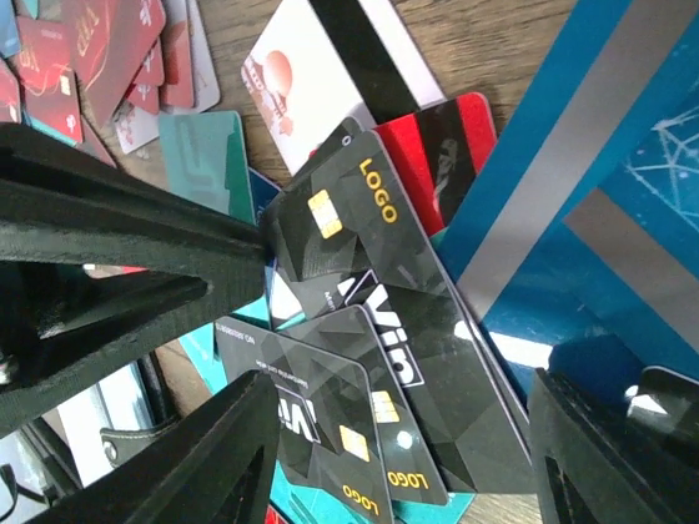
Along the camera's depth axis, the red VIP card located at [43, 67] relative to the big teal card located at [647, 25] is farther.
Moving the big teal card located at [647, 25] over to the red VIP card located at [43, 67] requires a horizontal shift in the frame to the left.
